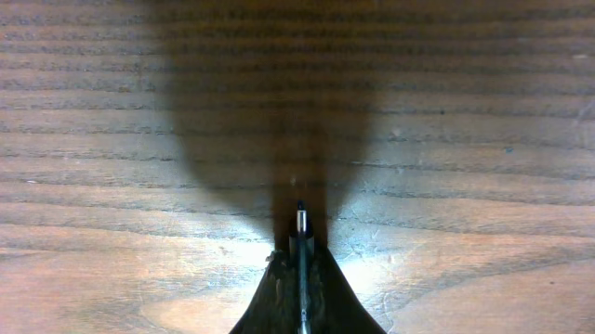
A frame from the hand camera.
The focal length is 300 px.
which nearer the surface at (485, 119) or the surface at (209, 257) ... The surface at (485, 119).
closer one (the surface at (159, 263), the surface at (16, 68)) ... The surface at (16, 68).
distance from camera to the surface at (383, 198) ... 83 mm.
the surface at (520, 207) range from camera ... 84 mm.
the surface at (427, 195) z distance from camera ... 82 mm.
